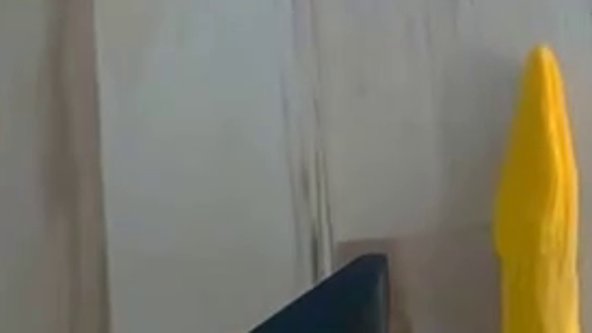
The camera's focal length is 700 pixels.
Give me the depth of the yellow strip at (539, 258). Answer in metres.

0.111

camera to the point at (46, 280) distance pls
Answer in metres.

0.147

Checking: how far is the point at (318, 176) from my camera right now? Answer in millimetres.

132

